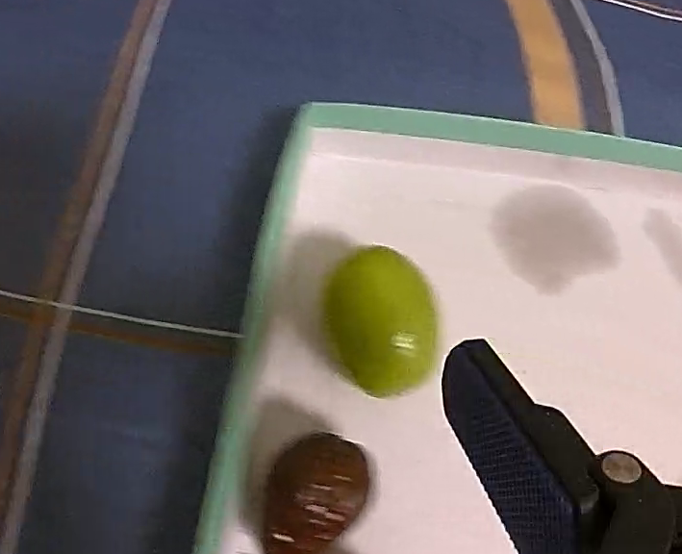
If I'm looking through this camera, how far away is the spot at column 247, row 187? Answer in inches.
9.7 in
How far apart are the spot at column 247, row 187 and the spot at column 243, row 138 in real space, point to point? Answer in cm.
2.6 cm
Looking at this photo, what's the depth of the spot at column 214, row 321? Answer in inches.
8.7 in
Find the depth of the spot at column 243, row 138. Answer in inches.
10.0 in
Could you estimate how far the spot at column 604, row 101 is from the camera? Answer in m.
0.271 m
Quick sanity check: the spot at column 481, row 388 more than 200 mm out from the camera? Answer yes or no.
no
